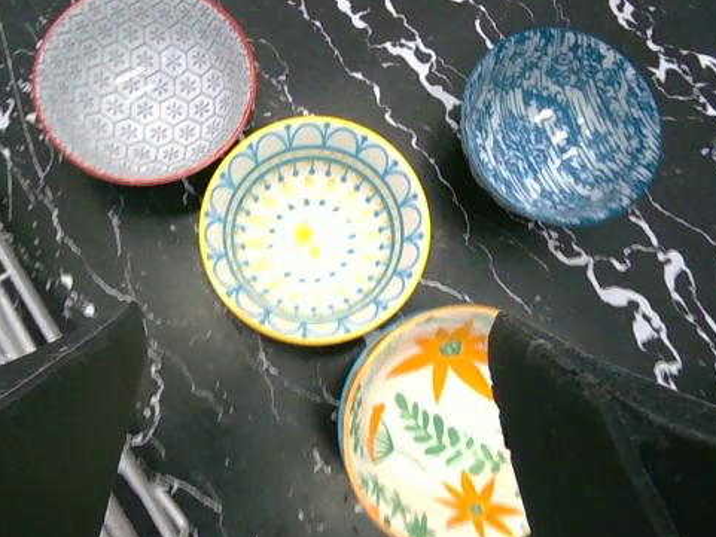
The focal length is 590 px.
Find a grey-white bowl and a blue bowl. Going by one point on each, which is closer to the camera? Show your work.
Grey-white bowl: pixel (145, 69), depth ≈ 33.7 cm
Blue bowl: pixel (561, 131), depth ≈ 37.5 cm
Compare the depths: 33.7 < 37.5
Closer: grey-white bowl
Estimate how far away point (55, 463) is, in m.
0.100
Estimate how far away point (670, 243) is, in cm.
38.3
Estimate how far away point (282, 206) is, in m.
0.351
